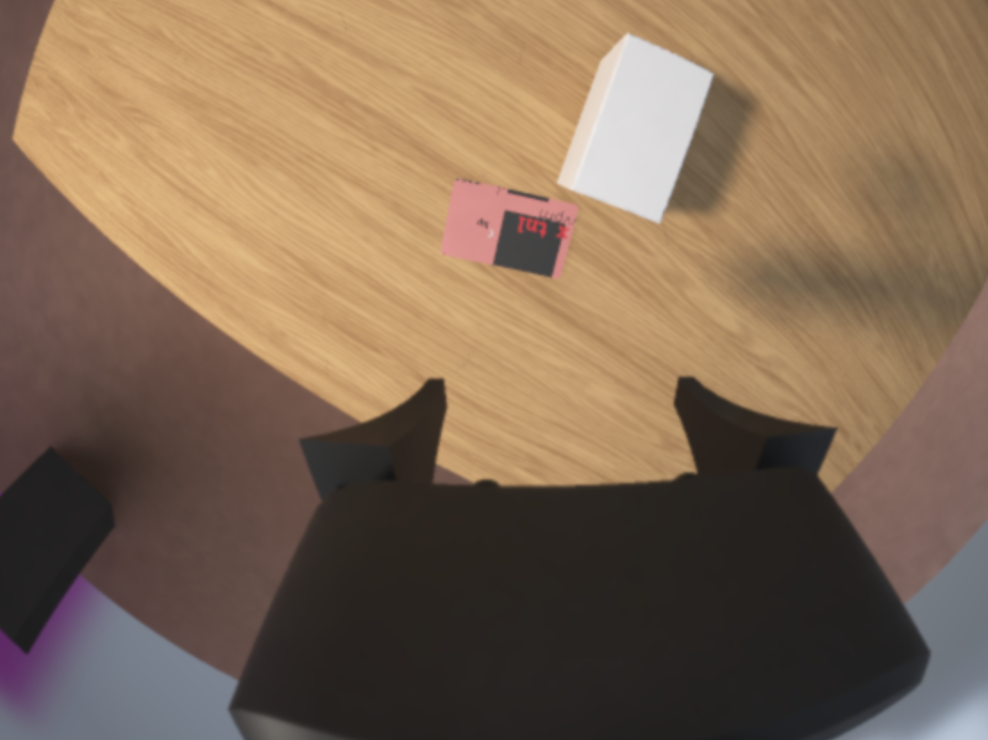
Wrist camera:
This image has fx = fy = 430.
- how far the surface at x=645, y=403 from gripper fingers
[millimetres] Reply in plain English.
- The Euclidean distance from the gripper fingertips to the surface at x=645, y=403 is 240 mm.
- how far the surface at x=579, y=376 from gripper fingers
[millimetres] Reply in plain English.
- The Euclidean distance from the gripper fingertips to the surface at x=579, y=376 is 211 mm.
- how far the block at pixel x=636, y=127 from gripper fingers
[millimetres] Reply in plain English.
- The Euclidean distance from the gripper fingertips to the block at pixel x=636, y=127 is 148 mm.
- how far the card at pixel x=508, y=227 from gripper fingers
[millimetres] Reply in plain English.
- The Euclidean distance from the gripper fingertips to the card at pixel x=508, y=227 is 185 mm.
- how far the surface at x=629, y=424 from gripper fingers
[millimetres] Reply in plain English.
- The Euclidean distance from the gripper fingertips to the surface at x=629, y=424 is 248 mm.
